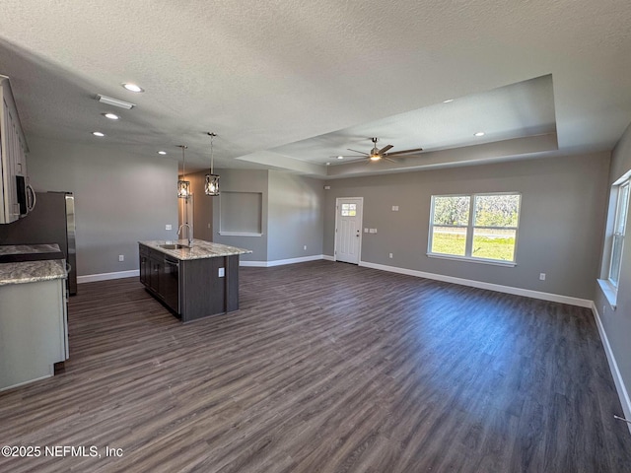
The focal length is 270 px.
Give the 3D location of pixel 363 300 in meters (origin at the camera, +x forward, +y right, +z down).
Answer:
(4.74, 0.84, 1.11)

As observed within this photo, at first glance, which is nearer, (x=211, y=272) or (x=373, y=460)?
(x=373, y=460)

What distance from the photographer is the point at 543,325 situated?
149 inches

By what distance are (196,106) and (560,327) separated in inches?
214

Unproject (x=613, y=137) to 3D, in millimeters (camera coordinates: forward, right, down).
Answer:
(3537, 3889, -1292)

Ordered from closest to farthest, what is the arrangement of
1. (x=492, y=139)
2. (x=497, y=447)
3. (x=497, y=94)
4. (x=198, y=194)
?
(x=497, y=447) → (x=497, y=94) → (x=492, y=139) → (x=198, y=194)

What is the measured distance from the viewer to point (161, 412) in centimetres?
199

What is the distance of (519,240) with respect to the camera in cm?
517

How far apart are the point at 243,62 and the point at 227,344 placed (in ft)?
9.02

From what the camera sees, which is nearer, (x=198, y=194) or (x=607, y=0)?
(x=607, y=0)

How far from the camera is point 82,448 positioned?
1678 mm

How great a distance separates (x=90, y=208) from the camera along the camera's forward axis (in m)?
5.16

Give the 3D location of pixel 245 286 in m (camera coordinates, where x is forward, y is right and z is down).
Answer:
(5.38, -1.40, 0.99)

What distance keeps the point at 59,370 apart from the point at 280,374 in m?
2.01

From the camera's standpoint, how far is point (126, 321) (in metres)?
3.54

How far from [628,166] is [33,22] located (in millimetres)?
5376

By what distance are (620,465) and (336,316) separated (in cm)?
277

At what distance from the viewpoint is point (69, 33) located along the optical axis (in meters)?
1.79

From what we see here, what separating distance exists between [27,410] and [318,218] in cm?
724

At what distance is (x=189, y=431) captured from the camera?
1.83m

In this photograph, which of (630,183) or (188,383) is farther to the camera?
(630,183)

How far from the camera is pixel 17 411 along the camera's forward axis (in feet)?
6.46

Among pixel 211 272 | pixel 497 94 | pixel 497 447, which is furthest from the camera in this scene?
pixel 211 272
